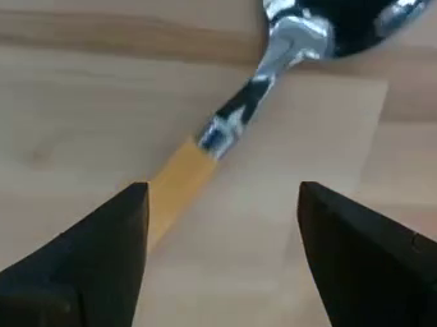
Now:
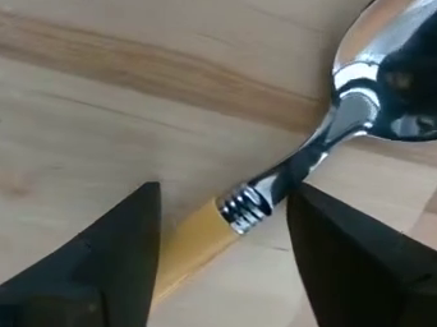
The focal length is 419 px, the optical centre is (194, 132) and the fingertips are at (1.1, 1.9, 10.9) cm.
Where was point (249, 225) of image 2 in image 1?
[224, 150]
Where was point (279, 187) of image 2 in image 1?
[244, 112]
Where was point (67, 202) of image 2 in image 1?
[78, 161]
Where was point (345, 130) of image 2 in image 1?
[286, 58]
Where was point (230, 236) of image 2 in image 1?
[210, 166]
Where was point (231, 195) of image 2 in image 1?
[204, 127]
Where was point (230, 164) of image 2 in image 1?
[199, 102]
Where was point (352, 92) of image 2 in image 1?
[277, 21]
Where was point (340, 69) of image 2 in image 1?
[268, 6]
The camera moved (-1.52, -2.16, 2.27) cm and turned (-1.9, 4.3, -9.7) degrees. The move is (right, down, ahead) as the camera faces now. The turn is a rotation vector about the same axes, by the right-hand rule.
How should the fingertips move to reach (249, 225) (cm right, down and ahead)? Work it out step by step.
Same point in image 1: (224, 150)
Lens distortion: small
With the camera's turn undone = (224, 150) rotated by (1.9, -4.3, 9.7) degrees = (190, 138)
Disparity in y = 138 − 225 = -87 px
Pixels from centre = 138 − 132 = 6 px
Depth = (focal length × move down − pixels from centre × move ahead) / disparity = (419 × (-2.16) − 6 × 2.27) / (-87) = (-905.04 − 13.62) / (-87) = -918.66 / (-87) = 10.6 cm
Right of the camera = (x − centre x) × depth / focal length = (249 − 194) × 10.6 / 419 = 1.4 cm
Down from the camera = (y − centre y) × depth / focal length = (225 − 132) × 10.6 / 419 = 2.4 cm
From the fingertips = (right, down, depth) − fingertips = (1.4, 2.4, 10.6) − (1.1, 1.9, 10.9) = (0.3, 0.5, -0.3) cm
Between the fingers? yes
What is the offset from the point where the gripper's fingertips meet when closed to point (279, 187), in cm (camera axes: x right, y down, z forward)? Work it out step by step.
Same point in image 1: (244, 112)
Lens distortion: small
With the camera's turn undone = (244, 112) rotated by (1.9, -4.3, 9.7) degrees = (216, 104)
Disparity in y = 104 − 187 = -83 px
Pixels from centre = 104 − 132 = -28 px
Depth = (focal length × move down − pixels from centre × move ahead) / disparity = (419 × (-2.16) − (-28) × 2.27) / (-83) = (-905.04 − (-63.56)) / (-83) = -841.48 / (-83) = 10.1 cm
Right of the camera = (x − centre x) × depth / focal length = (279 − 194) × 10.1 / 419 = 2.0 cm
Down from the camera = (y − centre y) × depth / focal length = (187 − 132) × 10.1 / 419 = 1.3 cm
From the fingertips = (right, down, depth) − fingertips = (2.0, 1.3, 10.1) − (1.1, 1.9, 10.9) = (0.9, -0.6, -0.8) cm
Between the fingers? yes
